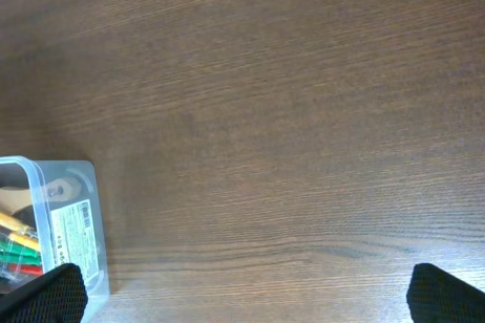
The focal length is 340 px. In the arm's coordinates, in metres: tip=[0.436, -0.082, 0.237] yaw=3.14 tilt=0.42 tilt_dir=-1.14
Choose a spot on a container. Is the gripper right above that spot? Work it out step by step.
Container: at (64, 219)
Spot straight below the gripper: (291, 180)
Error right in the image ≈ -0.203 m
Error up in the image ≈ -0.034 m
Image right, in the arm's axes = (cos(yaw), sin(yaw)) = (cos(3.14), sin(3.14)) = (-1.000, 0.002)
Image up, in the arm's axes = (-sin(yaw), cos(yaw)) = (-0.002, -1.000)
Move = error right × image right + error up × image up = -0.203 × (-1.000, 0.002) + (-0.034) × (-0.002, -1.000) = (0.203, 0.034) m
Goal = tip + move = (0.436, -0.082) + (0.203, 0.034) = (0.639, -0.048) m
Distance to move = √(0.203² + 0.034²) = 0.206 m
Lined up (within 0.02 m)? 0.206 ≥ 0.02, so no
